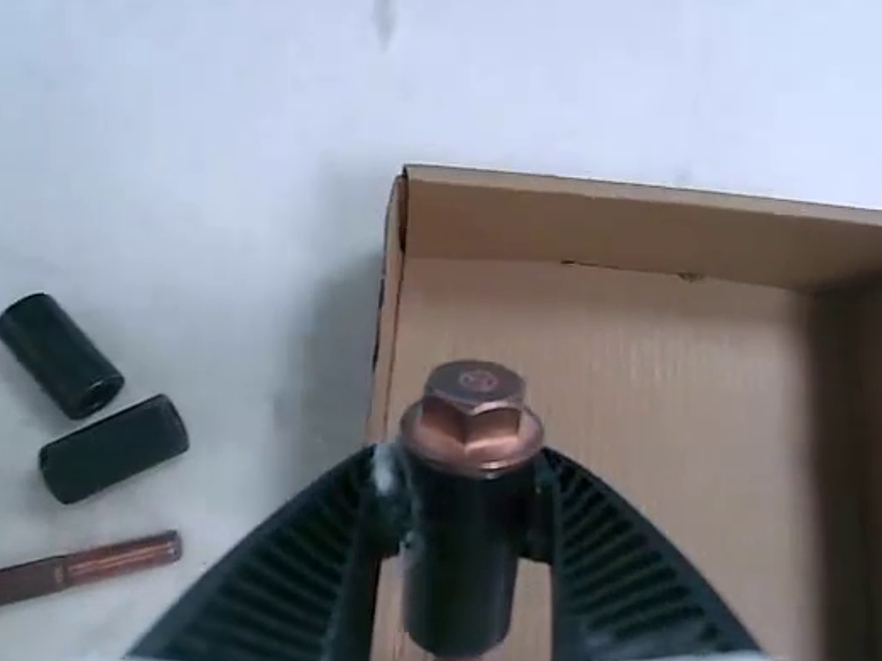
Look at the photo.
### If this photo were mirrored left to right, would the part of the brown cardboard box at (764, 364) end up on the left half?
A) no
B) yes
B

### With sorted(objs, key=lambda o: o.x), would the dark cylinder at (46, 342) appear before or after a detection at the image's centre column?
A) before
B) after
A

